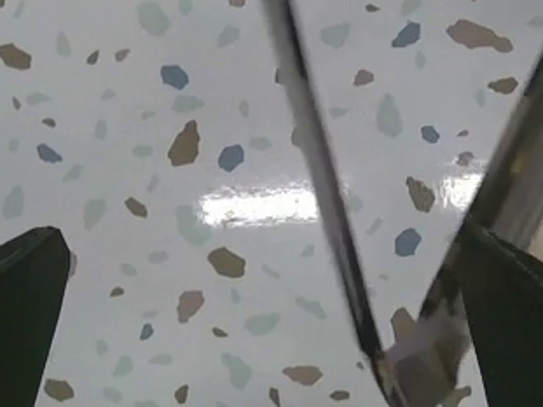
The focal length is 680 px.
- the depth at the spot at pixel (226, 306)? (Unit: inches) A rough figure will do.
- around 15 inches
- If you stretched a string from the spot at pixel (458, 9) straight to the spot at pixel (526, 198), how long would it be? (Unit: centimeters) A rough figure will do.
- around 19 centimeters
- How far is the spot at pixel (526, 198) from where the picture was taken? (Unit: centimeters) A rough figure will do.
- around 15 centimeters
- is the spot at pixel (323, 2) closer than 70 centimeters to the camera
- yes
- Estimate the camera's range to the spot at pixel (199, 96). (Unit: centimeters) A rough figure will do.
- around 35 centimeters
